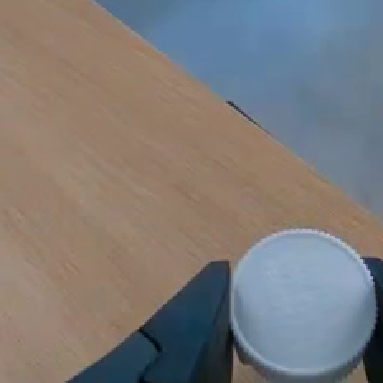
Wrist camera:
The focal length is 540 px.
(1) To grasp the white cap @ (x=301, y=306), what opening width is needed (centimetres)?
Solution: 2.5 centimetres
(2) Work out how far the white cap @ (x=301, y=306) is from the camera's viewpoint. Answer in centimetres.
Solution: 9.0 centimetres
